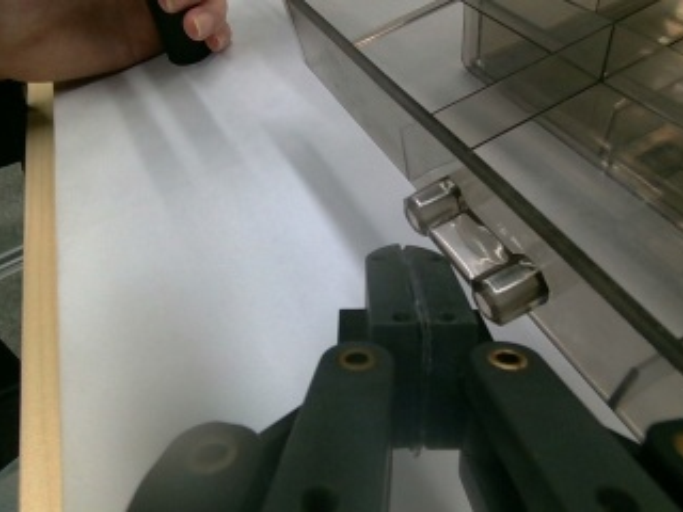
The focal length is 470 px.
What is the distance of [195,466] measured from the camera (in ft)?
0.176

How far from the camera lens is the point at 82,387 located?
0.142 meters

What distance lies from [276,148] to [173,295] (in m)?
0.077

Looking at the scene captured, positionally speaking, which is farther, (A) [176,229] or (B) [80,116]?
(B) [80,116]

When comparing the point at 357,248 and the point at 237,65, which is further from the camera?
the point at 237,65

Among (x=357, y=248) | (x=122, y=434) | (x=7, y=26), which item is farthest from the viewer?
(x=7, y=26)

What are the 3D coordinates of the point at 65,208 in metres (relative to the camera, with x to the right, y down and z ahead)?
(-0.115, -0.020, 0.198)

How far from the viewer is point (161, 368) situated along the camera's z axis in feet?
0.464

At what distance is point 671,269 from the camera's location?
0.428 feet

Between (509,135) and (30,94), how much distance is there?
0.298 m

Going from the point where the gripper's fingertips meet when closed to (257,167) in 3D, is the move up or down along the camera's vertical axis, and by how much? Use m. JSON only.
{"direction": "up", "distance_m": 0.043}

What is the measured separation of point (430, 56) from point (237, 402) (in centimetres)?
18.0

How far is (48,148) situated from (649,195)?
0.291m

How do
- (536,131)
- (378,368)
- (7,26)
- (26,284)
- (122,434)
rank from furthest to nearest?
1. (7,26)
2. (26,284)
3. (536,131)
4. (122,434)
5. (378,368)

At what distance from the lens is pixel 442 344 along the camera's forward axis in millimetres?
74

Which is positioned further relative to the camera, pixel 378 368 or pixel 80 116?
pixel 80 116

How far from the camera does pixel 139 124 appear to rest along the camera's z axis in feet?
0.748

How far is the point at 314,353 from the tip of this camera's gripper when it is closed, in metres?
0.038

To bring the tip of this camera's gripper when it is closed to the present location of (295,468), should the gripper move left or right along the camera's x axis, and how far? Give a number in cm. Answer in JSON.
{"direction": "left", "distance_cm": 1.9}

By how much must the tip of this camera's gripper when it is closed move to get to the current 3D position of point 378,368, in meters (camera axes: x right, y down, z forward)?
(-0.008, 0.010, -0.044)

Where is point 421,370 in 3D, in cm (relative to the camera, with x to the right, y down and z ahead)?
(1.3, 1.9, 7.5)

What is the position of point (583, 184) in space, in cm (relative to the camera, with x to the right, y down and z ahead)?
(8.4, -2.5, 15.6)

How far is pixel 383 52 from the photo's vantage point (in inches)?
9.13

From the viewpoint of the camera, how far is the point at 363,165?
0.596 ft

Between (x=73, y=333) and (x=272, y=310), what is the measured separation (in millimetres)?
67

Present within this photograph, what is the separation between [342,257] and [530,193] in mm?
69

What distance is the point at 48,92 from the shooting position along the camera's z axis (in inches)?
11.73
